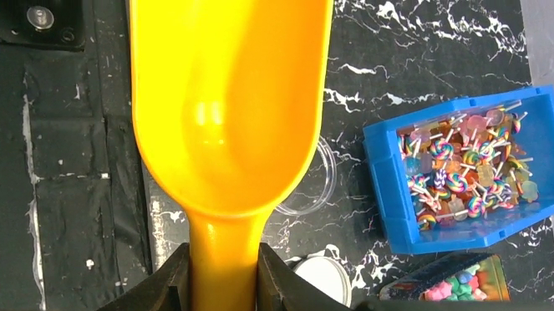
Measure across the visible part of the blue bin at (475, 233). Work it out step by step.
Real span ~ 15.1 cm
Edges: (455, 99), (487, 245)
Apparent span = sqrt((487 - 455)**2 + (245 - 99)**2) = 149 px
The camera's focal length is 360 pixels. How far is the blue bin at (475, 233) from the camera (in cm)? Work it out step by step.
Distance from the camera = focal length * real span / apparent span = 360 * 15.1 / 149 = 36.5 cm
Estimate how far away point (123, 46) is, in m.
0.351
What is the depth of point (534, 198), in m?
0.459
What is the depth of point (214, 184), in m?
0.113
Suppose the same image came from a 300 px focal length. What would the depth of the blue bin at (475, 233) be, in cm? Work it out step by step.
Distance from the camera = focal length * real span / apparent span = 300 * 15.1 / 149 = 30.4 cm
